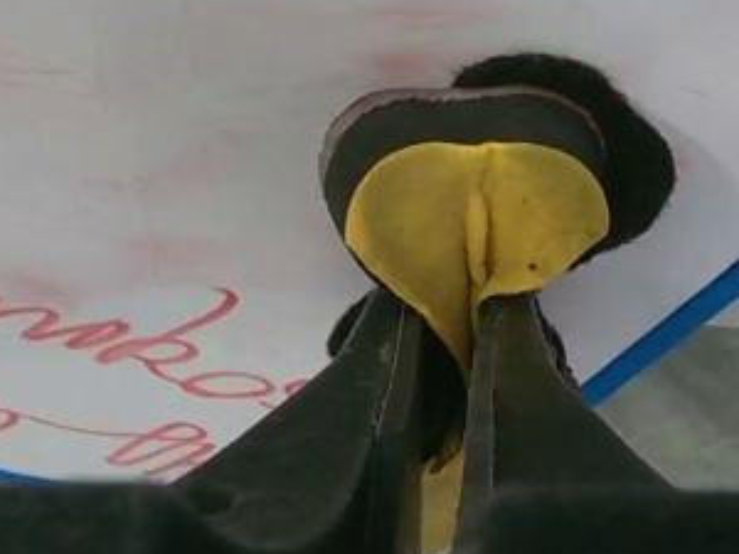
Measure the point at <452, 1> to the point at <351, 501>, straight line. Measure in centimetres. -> approximately 6.8 centimetres
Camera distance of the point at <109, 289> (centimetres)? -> approximately 17.4 centimetres
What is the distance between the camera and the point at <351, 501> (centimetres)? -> approximately 7.5 centimetres
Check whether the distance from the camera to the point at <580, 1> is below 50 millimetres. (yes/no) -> no
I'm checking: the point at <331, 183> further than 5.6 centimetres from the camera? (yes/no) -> yes
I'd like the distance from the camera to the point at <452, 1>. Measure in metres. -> approximately 0.122 metres
